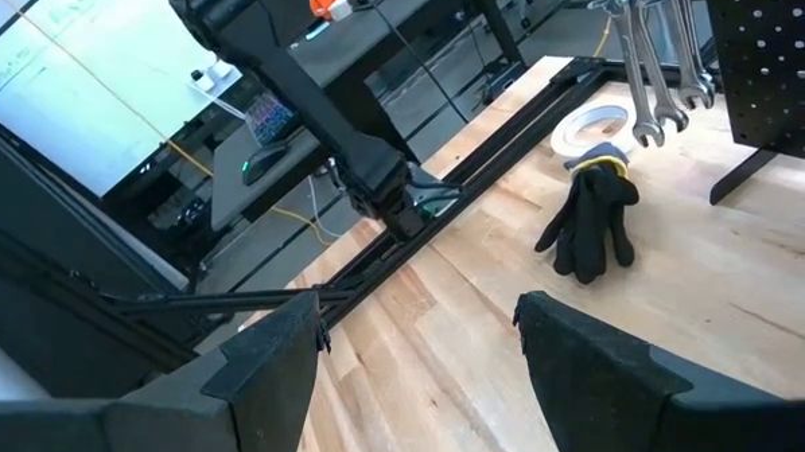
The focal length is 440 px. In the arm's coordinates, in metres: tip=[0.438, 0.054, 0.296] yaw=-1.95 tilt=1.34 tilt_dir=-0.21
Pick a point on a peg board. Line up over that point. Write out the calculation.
Peg board: at (755, 16)
Going straight down, the gripper lands: below the picture
Gap right in the picture ~ 0.230 m
Gap up in the picture ~ 0.288 m
Picture right, in the arm's axes = (cos(yaw), sin(yaw)) = (cos(-1.95), sin(-1.95)) = (-0.370, -0.929)
Picture up, in the arm's axes = (-sin(yaw), cos(yaw)) = (0.929, -0.370)
Move = gap right * picture right + gap up * picture up = 0.230 * (-0.370, -0.929) + 0.288 * (0.929, -0.370) = (0.182, -0.320) m
New position = tip + move = (0.438, 0.054) + (0.182, -0.320) = (0.620, -0.266) m
Distance to move = sqrt(0.182**2 + (-0.320)**2) = 0.368 m
Lined up before moving (within 0.02 m)? 0.368 >= 0.02, so no
